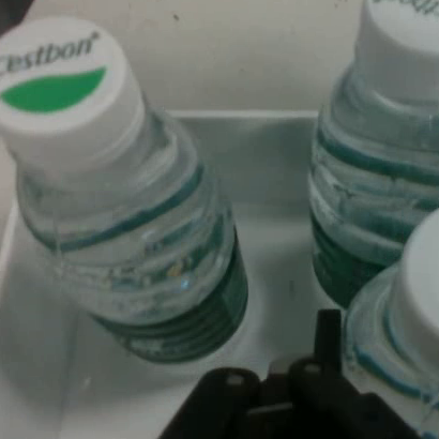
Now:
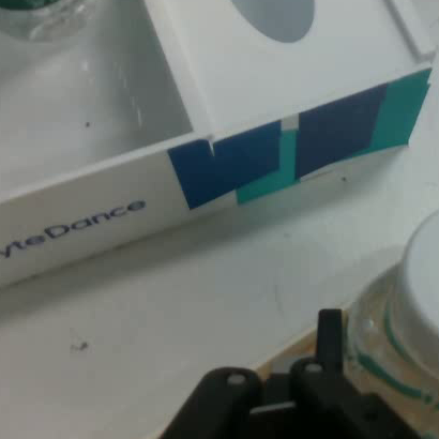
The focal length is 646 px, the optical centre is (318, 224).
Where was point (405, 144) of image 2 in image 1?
out of view
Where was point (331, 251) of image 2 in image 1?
out of view
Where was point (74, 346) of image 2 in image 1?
out of view
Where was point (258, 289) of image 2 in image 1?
out of view
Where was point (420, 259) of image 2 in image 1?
moved
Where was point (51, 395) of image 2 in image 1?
out of view
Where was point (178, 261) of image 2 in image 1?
out of view
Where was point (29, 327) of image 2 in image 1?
out of view
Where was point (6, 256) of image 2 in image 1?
out of view
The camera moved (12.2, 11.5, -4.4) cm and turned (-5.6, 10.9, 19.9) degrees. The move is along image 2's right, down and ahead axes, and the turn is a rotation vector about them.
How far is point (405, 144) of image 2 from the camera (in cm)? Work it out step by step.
Same point in image 1: out of view, so can't triangulate
Estimated depth ≈ 33.9 cm
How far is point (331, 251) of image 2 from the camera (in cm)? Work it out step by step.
Same point in image 1: out of view, so can't triangulate
Estimated depth ≈ 32.4 cm
